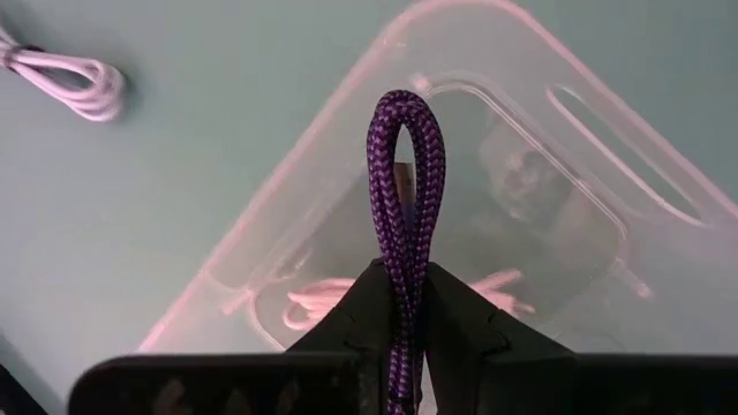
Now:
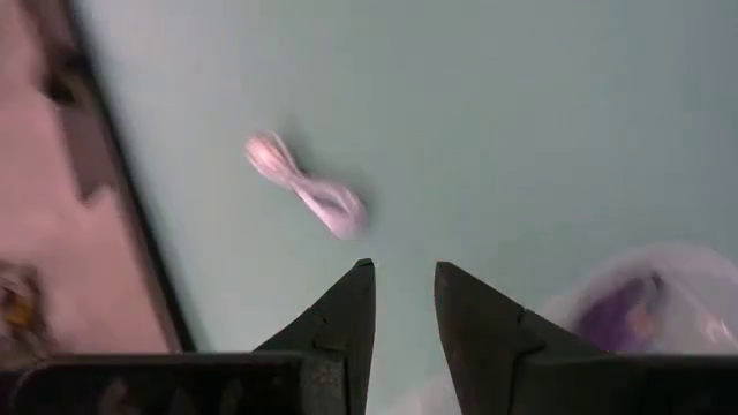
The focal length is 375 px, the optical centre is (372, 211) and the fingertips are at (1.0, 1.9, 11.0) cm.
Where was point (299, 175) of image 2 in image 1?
[24, 54]
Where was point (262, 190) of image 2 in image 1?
out of view
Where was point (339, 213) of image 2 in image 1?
[89, 92]
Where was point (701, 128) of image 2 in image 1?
out of view
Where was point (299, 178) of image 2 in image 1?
[23, 58]
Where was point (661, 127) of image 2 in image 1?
out of view
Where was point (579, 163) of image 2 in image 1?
out of view
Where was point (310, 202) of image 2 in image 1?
[43, 83]
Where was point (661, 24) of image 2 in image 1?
out of view
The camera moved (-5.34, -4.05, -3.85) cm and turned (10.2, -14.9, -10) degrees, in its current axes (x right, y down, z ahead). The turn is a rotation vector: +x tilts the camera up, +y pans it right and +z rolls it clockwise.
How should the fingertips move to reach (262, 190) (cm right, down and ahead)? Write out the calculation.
In image 1: out of view, so can't triangulate
Depth ≈ 33.2 cm
Right of the camera = (x − centre x) × depth / focal length = (262 − 372) × 33.2 / 375 = -9.7 cm
Down from the camera = (y − centre y) × depth / focal length = (190 − 211) × 33.2 / 375 = -1.9 cm
Offset = (right, down, depth) − fingertips = (-9.7, -1.9, 33.2) − (1.0, 1.9, 11.0) = (-10.7, -3.8, 22.2) cm
Between the fingers? no
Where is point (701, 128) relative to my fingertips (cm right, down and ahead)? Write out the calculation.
In image 1: out of view, so can't triangulate
Depth ≈ 18.7 cm
Right of the camera ≈ 16.7 cm
Down from the camera ≈ -4.2 cm
Offset = (right, down, depth) − fingertips = (16.7, -4.2, 18.7) − (1.0, 1.9, 11.0) = (15.7, -6.1, 7.7) cm
Between the fingers? no
